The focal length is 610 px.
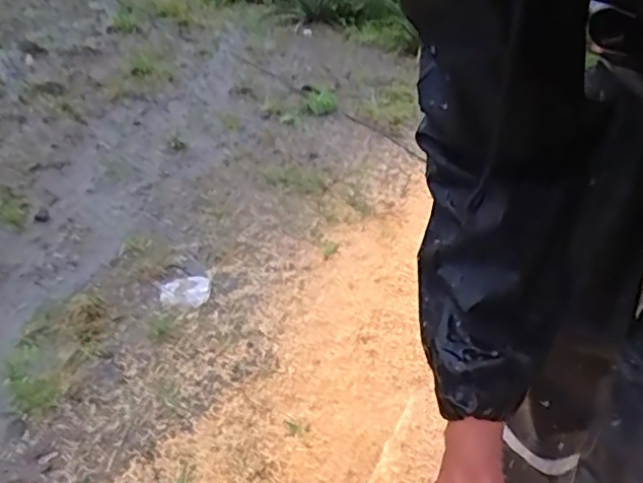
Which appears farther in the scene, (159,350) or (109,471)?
(159,350)

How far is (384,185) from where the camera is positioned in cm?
272.2

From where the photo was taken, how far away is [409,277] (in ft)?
6.378

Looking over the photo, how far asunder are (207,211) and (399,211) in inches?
29.27

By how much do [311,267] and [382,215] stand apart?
483 mm

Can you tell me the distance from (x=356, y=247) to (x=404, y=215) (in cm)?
39.6

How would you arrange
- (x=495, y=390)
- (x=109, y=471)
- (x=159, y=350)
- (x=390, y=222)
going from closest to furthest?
(x=495, y=390), (x=109, y=471), (x=159, y=350), (x=390, y=222)

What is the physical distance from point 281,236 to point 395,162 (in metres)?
1.017

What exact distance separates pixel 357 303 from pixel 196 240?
0.621 meters

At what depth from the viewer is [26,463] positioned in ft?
4.089

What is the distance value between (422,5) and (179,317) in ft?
4.771

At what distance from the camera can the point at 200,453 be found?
1306 mm

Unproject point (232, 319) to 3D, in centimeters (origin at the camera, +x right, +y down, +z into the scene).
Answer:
(-24.9, 21.9, 171.6)

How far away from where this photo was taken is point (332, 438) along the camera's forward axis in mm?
1346

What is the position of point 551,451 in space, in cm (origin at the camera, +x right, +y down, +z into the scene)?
(28.7, 26.1, 75.0)

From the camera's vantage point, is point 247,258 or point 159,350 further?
point 247,258

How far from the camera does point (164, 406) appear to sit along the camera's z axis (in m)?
1.415

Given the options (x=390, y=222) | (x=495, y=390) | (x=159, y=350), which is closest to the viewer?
(x=495, y=390)

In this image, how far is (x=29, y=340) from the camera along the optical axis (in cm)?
156.4

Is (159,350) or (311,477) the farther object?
(159,350)

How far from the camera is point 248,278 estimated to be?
6.222 feet

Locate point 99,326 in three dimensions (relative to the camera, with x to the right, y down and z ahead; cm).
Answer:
(-59.1, 22.7, 163.3)

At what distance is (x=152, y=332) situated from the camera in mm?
1644
